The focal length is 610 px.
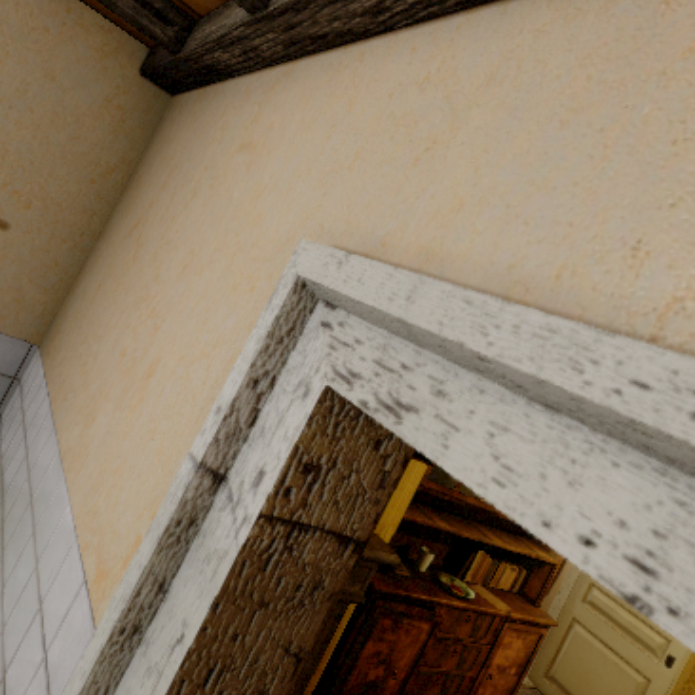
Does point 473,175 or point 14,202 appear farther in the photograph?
point 14,202

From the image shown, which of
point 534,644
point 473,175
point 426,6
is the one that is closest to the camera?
point 473,175

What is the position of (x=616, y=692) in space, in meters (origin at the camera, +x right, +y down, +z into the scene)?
(2.29, 2.91, 5.12)

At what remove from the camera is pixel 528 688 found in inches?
223

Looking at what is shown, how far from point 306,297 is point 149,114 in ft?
7.47

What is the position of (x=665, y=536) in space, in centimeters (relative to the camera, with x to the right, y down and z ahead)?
(25, 15, 47)

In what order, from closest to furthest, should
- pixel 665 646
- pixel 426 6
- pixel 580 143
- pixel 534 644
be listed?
pixel 580 143 → pixel 426 6 → pixel 534 644 → pixel 665 646

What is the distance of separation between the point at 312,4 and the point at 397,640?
11.5 feet

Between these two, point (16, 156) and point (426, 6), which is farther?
point (16, 156)

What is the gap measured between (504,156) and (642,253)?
0.29m

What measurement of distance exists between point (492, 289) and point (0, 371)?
281 centimetres

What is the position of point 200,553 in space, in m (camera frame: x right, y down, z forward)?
(-0.24, 0.33, 1.02)

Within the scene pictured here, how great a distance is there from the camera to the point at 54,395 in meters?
2.30

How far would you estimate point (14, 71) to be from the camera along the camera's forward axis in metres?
2.60

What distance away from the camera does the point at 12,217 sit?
275 cm

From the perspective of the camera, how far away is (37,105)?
2673mm

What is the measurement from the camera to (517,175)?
77 centimetres

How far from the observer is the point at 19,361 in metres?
2.93

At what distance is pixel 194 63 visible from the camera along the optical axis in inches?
86.9

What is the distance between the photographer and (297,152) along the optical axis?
54.9 inches

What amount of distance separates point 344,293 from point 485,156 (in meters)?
0.28

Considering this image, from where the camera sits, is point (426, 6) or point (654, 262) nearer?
point (654, 262)

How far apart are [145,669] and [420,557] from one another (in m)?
3.39
